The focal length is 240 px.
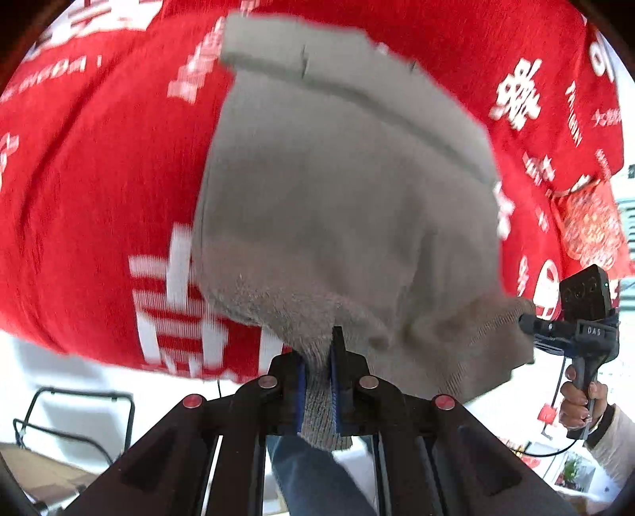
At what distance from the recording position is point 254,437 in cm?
5.4

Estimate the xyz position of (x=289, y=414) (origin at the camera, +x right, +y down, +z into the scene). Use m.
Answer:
(-0.009, 0.048, 0.070)

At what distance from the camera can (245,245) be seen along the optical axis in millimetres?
165

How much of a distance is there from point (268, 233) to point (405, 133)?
0.201 metres

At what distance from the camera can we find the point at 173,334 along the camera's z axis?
158mm

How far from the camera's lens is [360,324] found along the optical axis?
157mm

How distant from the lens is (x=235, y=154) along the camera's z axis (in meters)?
0.168

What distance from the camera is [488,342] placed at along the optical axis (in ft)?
0.565

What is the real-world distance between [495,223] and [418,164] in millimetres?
181

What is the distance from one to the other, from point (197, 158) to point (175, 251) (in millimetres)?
71

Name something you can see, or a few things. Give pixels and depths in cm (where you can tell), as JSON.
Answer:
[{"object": "small grey knitted garment", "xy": [341, 206], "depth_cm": 19.8}, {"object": "thicker folded band", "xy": [329, 67]}]

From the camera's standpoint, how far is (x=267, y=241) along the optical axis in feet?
0.566

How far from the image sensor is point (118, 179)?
13.0cm

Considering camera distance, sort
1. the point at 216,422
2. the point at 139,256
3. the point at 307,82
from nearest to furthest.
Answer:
the point at 216,422
the point at 139,256
the point at 307,82

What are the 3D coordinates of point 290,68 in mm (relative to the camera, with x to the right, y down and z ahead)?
(-28, -207, 189)

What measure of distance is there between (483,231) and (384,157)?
0.180m

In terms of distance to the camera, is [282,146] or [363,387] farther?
[282,146]

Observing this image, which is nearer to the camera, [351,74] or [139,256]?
[139,256]
